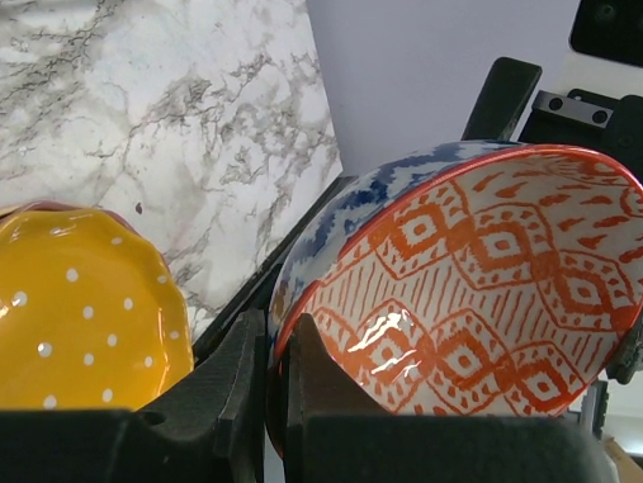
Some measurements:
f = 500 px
which one is more distant the point at x=589, y=138 or the point at x=64, y=156

the point at x=64, y=156

What's the range from the camera to the point at x=434, y=103?

770 millimeters

What's farther from the viewpoint: the point at x=355, y=325 or the point at x=41, y=79?

the point at x=41, y=79

nearer the camera? the point at x=291, y=209 or the point at x=127, y=245

the point at x=127, y=245

